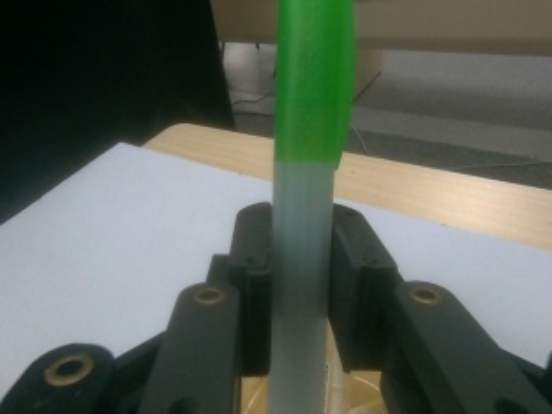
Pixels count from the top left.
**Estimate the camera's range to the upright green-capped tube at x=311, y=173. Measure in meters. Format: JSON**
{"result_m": 0.08}

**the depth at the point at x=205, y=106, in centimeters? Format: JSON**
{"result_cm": 109}

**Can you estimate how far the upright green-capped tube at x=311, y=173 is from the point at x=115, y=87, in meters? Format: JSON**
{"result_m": 0.82}

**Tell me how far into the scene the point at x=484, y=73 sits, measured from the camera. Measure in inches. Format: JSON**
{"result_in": 81}

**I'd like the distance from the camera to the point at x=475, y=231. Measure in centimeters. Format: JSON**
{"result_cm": 32}

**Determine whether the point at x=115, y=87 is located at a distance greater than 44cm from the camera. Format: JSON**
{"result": true}

